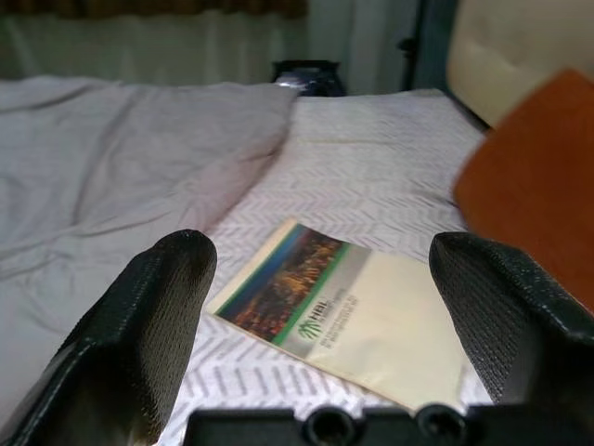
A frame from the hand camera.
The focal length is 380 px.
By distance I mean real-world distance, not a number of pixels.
How far does the point at (x=164, y=262) sit from the point at (x=434, y=164)? 72.9cm
How far does the point at (x=104, y=341) sit from the point at (x=168, y=277)? 1.8cm
How far does the point at (x=71, y=187) sit from the point at (x=141, y=269)? 67.7cm
From the camera, how far is the point at (x=104, y=341)? 5.9cm
What's the range from the camera to the point at (x=164, y=262)? 7.8cm
Given the point at (x=168, y=277) and the point at (x=434, y=164), return the one closer to the camera. the point at (x=168, y=277)
Which of the point at (x=71, y=187) and the point at (x=139, y=269) is the camera farther from? the point at (x=71, y=187)
Let me know the depth of the point at (x=141, y=269). 7.4cm
